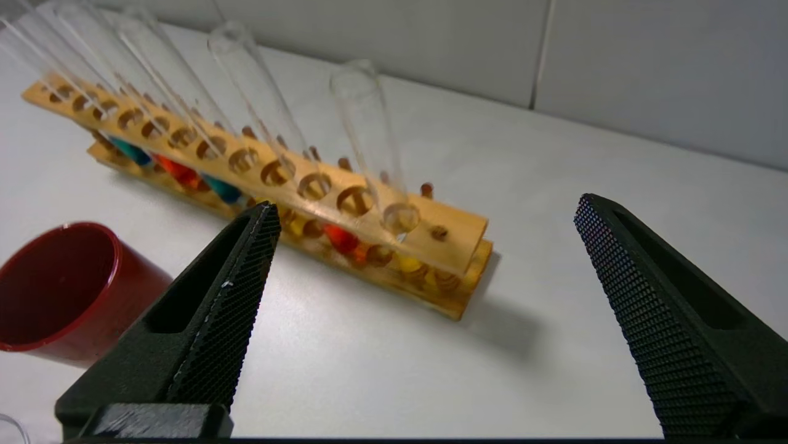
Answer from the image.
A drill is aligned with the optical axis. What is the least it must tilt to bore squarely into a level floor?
34°
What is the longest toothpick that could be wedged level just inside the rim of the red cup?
0.074 m
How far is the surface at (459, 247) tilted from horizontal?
4°
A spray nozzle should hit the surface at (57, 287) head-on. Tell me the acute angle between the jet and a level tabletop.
7°
